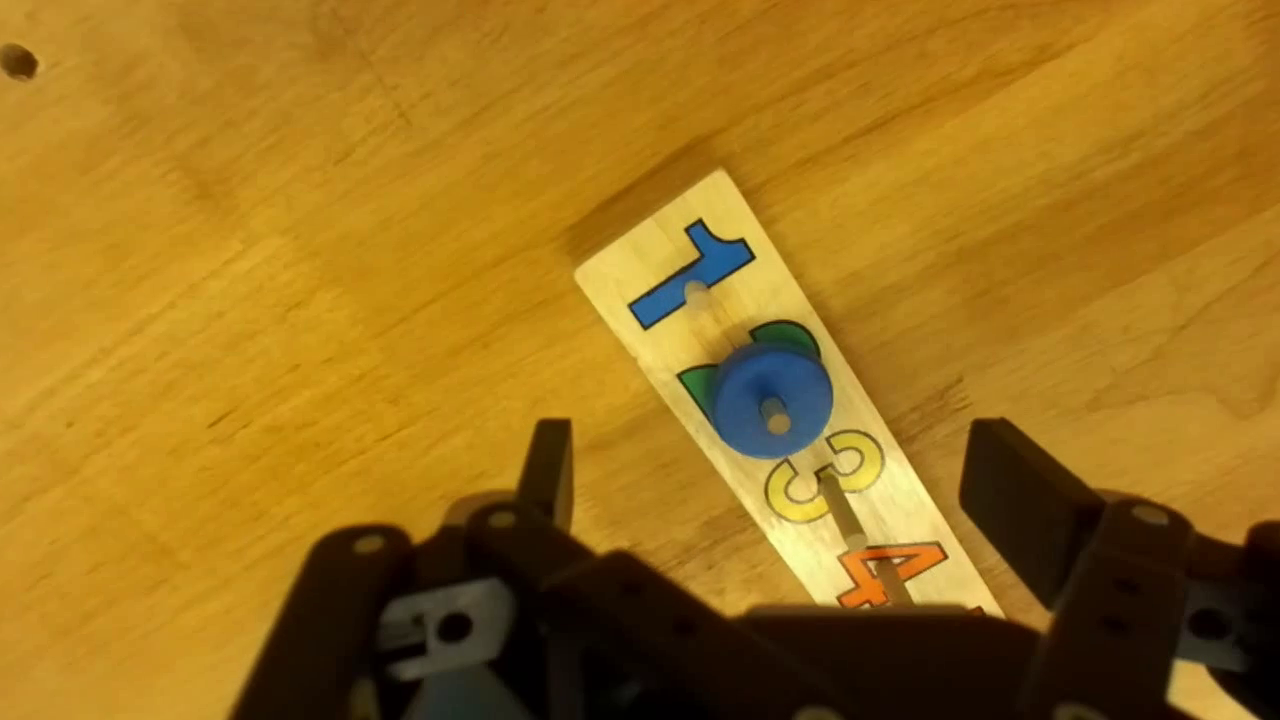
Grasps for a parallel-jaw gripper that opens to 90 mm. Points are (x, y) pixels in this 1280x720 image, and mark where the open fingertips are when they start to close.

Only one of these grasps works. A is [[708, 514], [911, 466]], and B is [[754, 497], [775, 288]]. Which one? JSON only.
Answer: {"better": "B", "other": "misses"}

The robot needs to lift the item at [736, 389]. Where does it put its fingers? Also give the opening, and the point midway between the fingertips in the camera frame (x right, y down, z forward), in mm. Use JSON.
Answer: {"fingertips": [[680, 436], [859, 359]], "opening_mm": 60, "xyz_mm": [40, 11, 229]}

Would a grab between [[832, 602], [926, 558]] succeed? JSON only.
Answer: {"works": false, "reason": "misses"}

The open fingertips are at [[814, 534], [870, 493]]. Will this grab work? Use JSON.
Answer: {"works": true}

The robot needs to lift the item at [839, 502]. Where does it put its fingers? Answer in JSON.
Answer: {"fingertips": [[803, 530], [883, 495]]}

